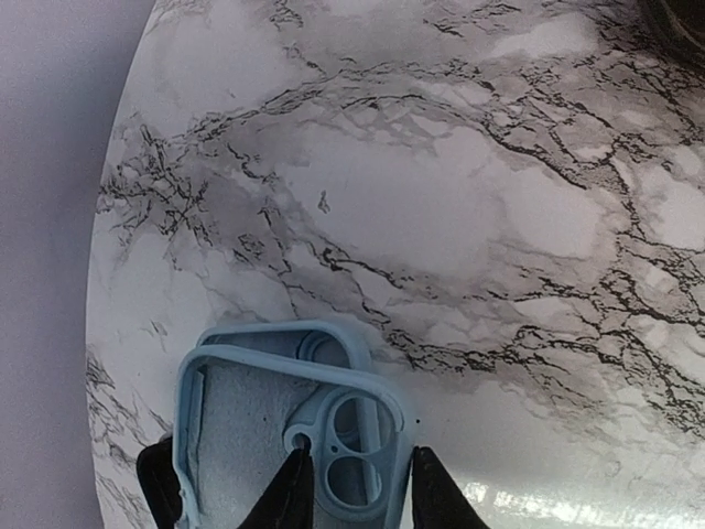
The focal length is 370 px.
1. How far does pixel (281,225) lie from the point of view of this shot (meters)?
0.138m
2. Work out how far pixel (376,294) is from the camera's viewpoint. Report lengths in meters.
0.122m
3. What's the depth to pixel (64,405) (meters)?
0.207m
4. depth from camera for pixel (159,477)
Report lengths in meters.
0.124m
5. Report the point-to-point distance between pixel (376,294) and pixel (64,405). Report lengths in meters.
0.261m
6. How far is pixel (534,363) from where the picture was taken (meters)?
0.102m
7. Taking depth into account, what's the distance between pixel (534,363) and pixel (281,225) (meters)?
0.100m
